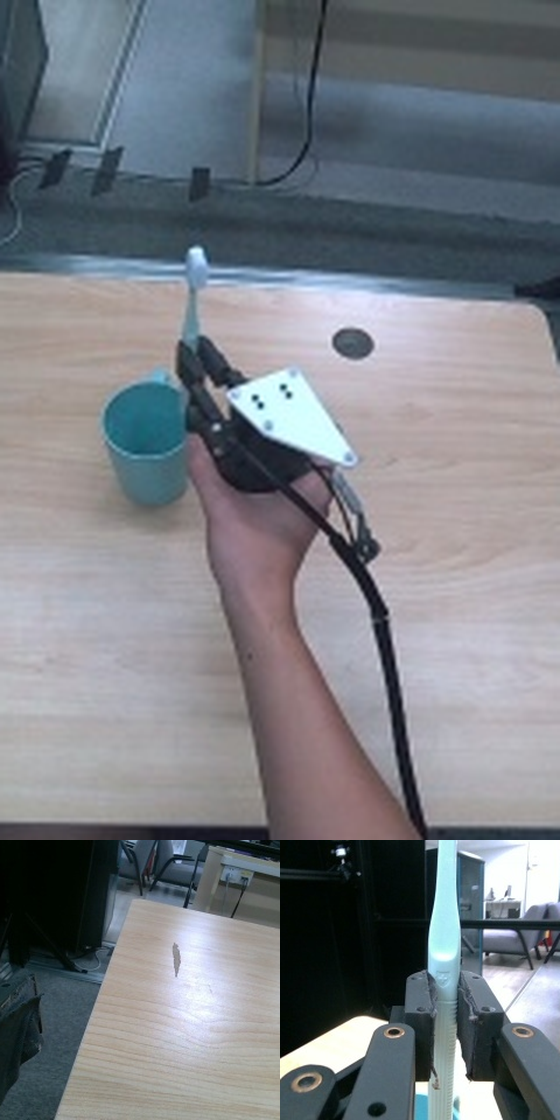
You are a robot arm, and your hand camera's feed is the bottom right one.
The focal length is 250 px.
Q: I'm trying to figure out if point <545, 915> or the toothbrush at <444, 939> is closer to the camera. Which?
A: the toothbrush at <444, 939>
Q: I'm trying to figure out if point <410, 959> or point <508, 985> is closer to the camera. Which?
A: point <410, 959>
Q: I'm trying to figure out if point <403, 936> or point <483, 960> is closer to the camera. Which?
A: point <403, 936>
Q: I'm trying to figure out if point <520, 905> or point <405, 1041> is closer to the camera. Which?
A: point <405, 1041>
Q: The toothbrush at <444, 939> from point <545, 915>, distance? No need to be exact.
A: approximately 3.5 m
Q: If I drew a straight line from point <483, 960> to point <410, 959>, how long would it be? No need to be exact.
A: approximately 2.5 m
Q: Tell me the distance between point <405, 1041> and point <508, 985>. No need to be exact.
A: approximately 2.7 m
